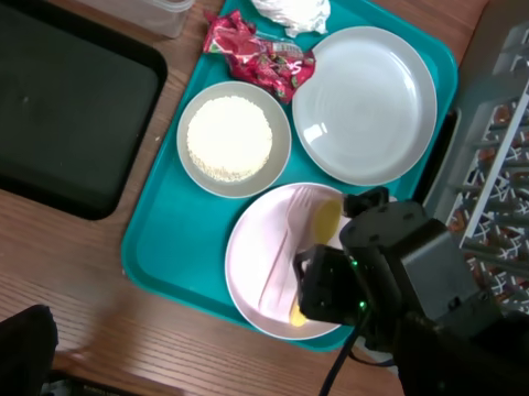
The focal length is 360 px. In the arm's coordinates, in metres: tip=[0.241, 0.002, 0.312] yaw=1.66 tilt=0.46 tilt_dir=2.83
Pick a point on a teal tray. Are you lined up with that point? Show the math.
Teal tray: at (184, 219)
Going straight down, the gripper lands at: (172, 217)
Gap right in the image ≈ 0.014 m
Gap up in the image ≈ -0.002 m
Image right, in the arm's axes = (cos(yaw), sin(yaw)) = (cos(1.66), sin(1.66)) = (-0.089, 0.996)
Image up, in the arm's axes = (-sin(yaw), cos(yaw)) = (-0.996, -0.089)
Move = gap right × image right + gap up × image up = 0.014 × (-0.089, 0.996) + (-0.002) × (-0.996, -0.089) = (0.001, 0.014) m
Goal = tip + move = (0.241, 0.002) + (0.001, 0.014) = (0.242, 0.016) m
Length of the move = √(0.001² + 0.014²) = 0.014 m
Lined up (within 0.02 m)? 0.014 < 0.02, so yes
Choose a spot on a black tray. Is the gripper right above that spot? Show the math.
Black tray: at (18, 89)
Going straight down, the gripper lands at: (172, 217)
Gap right in the image ≈ -0.163 m
Gap up in the image ≈ 0.136 m
Image right, in the arm's axes = (cos(yaw), sin(yaw)) = (cos(1.66), sin(1.66)) = (-0.089, 0.996)
Image up, in the arm's axes = (-sin(yaw), cos(yaw)) = (-0.996, -0.089)
Move = gap right × image right + gap up × image up = -0.163 × (-0.089, 0.996) + 0.136 × (-0.996, -0.089) = (-0.121, -0.174) m
Goal = tip + move = (0.241, 0.002) + (-0.121, -0.174) = (0.120, -0.172) m
Length of the move = √((-0.121)² + (-0.174)²) = 0.212 m
Lined up (within 0.02 m)? 0.212 ≥ 0.02, so no
